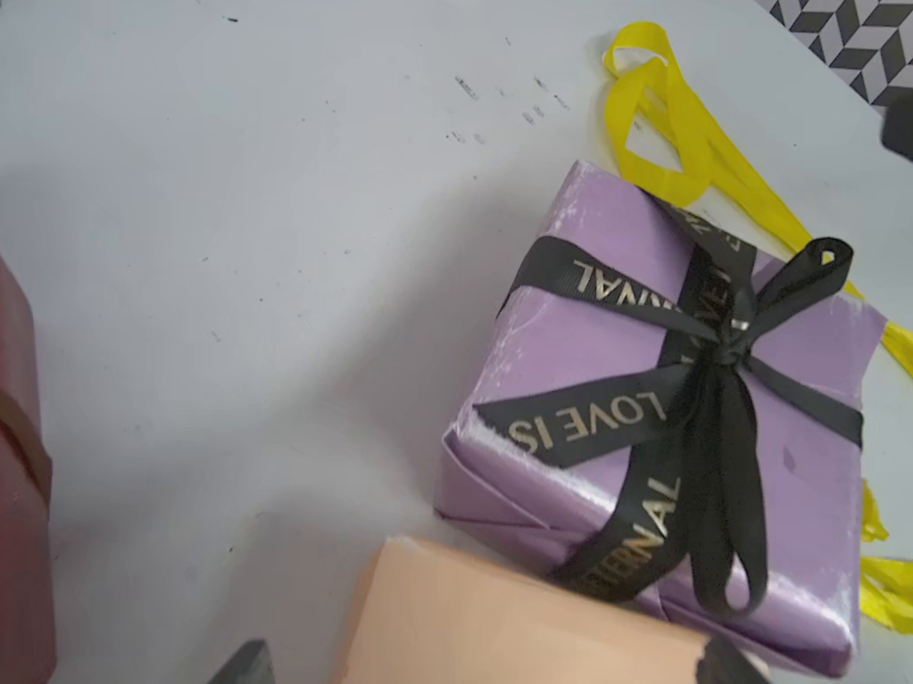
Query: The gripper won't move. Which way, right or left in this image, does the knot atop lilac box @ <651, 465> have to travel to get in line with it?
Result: Left
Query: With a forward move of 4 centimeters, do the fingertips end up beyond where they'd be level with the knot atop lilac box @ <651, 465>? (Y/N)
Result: N
